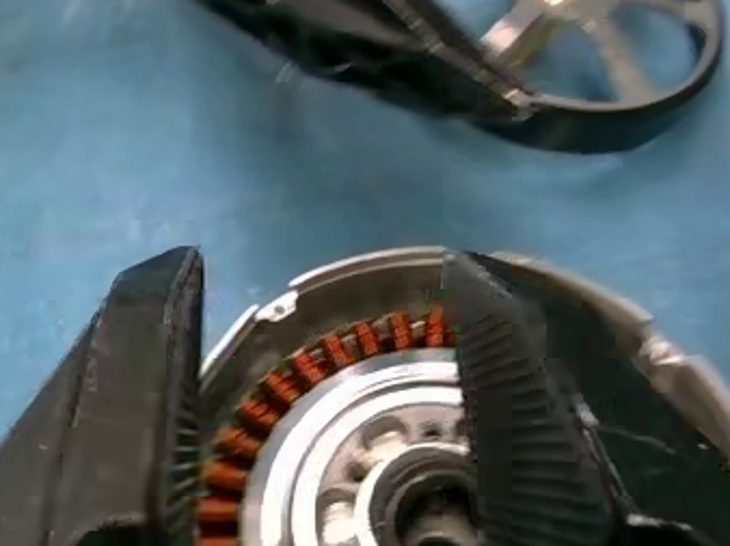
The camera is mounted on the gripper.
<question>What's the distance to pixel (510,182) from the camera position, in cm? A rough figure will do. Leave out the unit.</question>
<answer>22</answer>
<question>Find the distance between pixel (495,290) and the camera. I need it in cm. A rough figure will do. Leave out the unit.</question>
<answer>9</answer>
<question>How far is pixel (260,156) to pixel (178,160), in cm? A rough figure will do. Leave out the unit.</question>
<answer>2</answer>
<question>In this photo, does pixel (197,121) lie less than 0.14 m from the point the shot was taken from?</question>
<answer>No.</answer>
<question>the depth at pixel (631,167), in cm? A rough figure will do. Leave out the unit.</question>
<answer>22</answer>
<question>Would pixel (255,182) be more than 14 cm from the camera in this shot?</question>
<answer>Yes.</answer>
